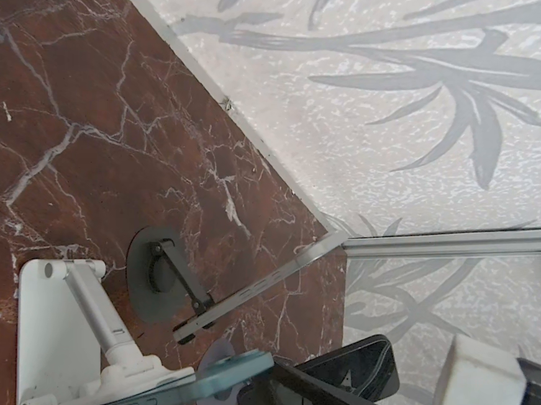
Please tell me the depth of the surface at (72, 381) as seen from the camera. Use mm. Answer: 265 millimetres.
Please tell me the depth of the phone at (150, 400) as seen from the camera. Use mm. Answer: 182 millimetres.
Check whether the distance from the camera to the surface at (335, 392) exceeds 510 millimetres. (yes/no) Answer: No.
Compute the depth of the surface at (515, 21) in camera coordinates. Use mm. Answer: 441 millimetres.
